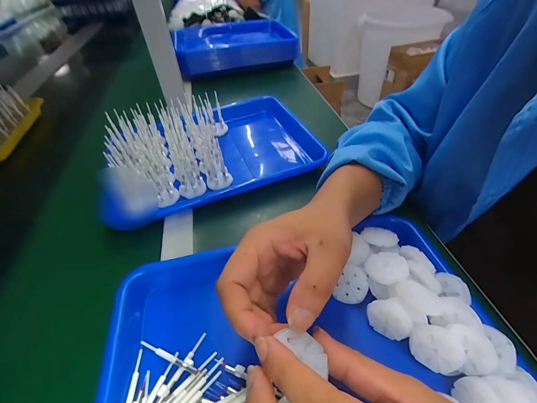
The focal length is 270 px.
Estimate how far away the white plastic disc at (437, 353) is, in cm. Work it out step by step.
Edge pixels: (410, 350), (464, 350)
True size ≈ 4.4 cm
Size in pixels = 464 - 410 = 54 px
Distance = focal length * true size / size in pixels = 270 * 4.4 / 54 = 22.0 cm
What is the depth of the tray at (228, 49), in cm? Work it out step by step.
Edge pixels: (176, 55), (297, 36)
True size ≈ 36.4 cm
Size in pixels = sqrt((297 - 176)^2 + (55 - 36)^2) = 122 px
Distance = focal length * true size / size in pixels = 270 * 36.4 / 122 = 80.6 cm
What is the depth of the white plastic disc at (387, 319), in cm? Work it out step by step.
Edge pixels: (368, 320), (412, 320)
True size ≈ 3.9 cm
Size in pixels = 412 - 368 = 44 px
Distance = focal length * true size / size in pixels = 270 * 3.9 / 44 = 23.9 cm
